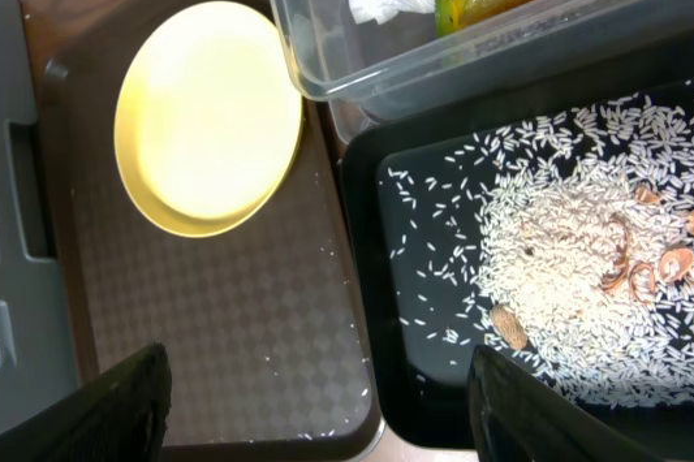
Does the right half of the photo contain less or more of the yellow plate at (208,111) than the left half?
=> less
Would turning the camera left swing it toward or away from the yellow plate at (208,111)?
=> toward
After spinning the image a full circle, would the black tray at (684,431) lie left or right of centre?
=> right
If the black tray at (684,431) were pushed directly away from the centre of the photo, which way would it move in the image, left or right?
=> right
